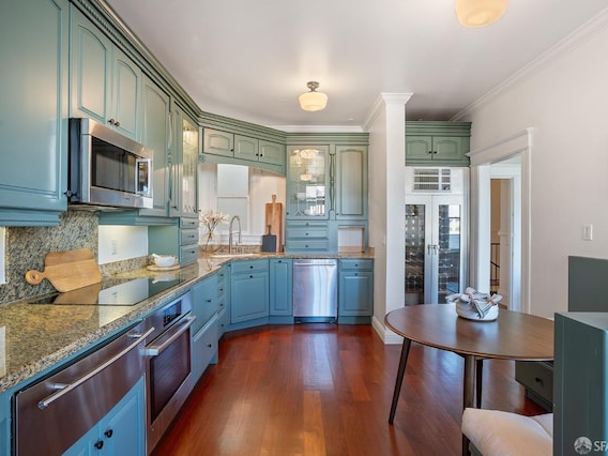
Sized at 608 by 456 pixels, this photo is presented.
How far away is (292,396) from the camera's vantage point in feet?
7.87

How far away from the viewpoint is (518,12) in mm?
2133

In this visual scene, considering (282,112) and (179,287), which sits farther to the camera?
(282,112)

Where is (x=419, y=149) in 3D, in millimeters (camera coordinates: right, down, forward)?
(1406, -961, 4079)

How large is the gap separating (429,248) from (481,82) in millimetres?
1844

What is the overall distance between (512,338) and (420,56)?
221cm

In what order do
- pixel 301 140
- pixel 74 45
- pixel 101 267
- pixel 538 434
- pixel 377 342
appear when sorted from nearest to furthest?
pixel 538 434 → pixel 74 45 → pixel 101 267 → pixel 377 342 → pixel 301 140

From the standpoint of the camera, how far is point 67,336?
112cm

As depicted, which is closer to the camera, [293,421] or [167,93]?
[293,421]

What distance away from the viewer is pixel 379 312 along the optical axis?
12.6 feet

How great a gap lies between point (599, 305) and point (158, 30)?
338 cm

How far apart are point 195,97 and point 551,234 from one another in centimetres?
368

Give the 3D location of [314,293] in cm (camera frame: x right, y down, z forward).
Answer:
(13, 82, 414)

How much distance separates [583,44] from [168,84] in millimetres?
3113

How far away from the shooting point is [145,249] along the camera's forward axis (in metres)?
3.02

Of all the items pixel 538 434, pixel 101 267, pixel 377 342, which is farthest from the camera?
pixel 377 342

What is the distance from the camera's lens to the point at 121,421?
4.48 ft

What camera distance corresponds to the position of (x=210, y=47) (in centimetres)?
258

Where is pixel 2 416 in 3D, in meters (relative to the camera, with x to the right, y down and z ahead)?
(-0.76, 0.47, 0.84)

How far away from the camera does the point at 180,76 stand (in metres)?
3.13

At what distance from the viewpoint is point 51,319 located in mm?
1322

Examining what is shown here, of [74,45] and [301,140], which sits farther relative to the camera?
[301,140]

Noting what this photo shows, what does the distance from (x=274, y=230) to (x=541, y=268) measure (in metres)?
2.94
